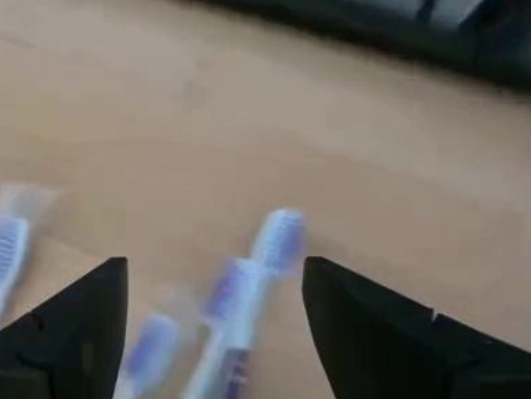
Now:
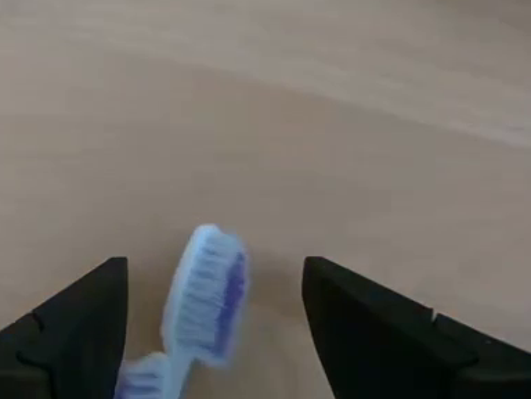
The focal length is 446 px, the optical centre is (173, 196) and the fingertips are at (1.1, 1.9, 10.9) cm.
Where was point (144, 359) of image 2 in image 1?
[244, 260]
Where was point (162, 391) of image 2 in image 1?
[248, 291]
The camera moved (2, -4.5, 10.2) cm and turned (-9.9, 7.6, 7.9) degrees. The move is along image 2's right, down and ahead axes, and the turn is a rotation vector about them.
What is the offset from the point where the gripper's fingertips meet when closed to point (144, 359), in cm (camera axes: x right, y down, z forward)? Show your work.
In image 1: (244, 260)
Lens distortion: small
Without the rotation = (244, 260) rotated by (9.9, -7.6, -7.9) degrees = (187, 176)
Shift in y = 176 - 359 = -183 px
Pixels from centre = 176 - 196 = -20 px
Depth = (focal length × move down - pixels from centre × move ahead) / shift = (446 × (-4.5) - (-20) × 10.2) / (-183) = (-2007 - (-204)) / (-183) = -1803 / (-183) = 9.9 cm
Right of the camera = (x - centre x) × depth / focal length = (144 - 173) × 9.9 / 446 = -0.6 cm
Down from the camera = (y - centre y) × depth / focal length = (359 - 196) × 9.9 / 446 = 3.6 cm
From the fingertips = (right, down, depth) - fingertips = (-0.6, 3.6, 9.9) - (1.1, 1.9, 10.9) = (-1.7, 1.7, -1.0) cm
Between the fingers? maybe
